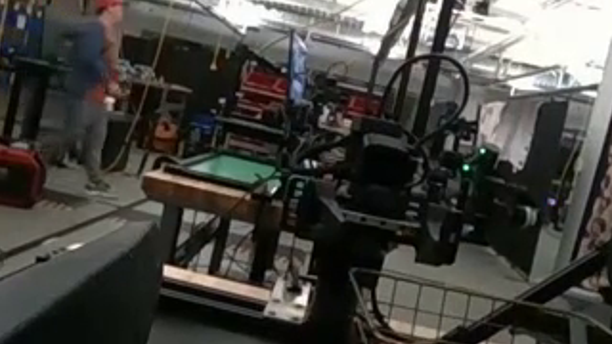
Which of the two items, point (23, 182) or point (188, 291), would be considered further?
point (23, 182)

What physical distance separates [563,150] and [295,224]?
4.864 metres

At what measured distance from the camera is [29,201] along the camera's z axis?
15.085 ft

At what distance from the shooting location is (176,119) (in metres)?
5.514

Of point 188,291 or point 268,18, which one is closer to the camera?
point 188,291

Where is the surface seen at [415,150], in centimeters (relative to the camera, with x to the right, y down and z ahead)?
(11.5, -2.3, 64.0)

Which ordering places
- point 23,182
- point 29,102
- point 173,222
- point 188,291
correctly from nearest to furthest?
point 188,291, point 173,222, point 23,182, point 29,102

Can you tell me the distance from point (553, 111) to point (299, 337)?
4704mm

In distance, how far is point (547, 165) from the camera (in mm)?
4933

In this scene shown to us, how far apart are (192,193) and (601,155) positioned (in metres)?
3.528

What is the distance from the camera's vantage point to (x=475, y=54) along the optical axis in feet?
17.437

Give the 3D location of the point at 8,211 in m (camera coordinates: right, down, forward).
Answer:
(-2.057, 0.268, 4.404)

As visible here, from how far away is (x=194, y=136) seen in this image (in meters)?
5.446

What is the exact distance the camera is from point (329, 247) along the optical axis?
74.1 cm

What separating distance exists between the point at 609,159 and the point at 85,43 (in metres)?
4.135

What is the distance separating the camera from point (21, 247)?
370.7 cm

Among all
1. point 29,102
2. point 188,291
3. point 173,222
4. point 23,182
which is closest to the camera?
point 188,291

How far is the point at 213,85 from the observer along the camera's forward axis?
5.551 m

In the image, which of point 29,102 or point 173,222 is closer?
point 173,222

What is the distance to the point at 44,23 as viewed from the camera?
17.652 ft

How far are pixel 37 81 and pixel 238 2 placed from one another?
1.838 meters

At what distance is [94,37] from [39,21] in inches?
25.20

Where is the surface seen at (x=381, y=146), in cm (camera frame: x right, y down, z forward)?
(7.6, -2.6, 61.8)
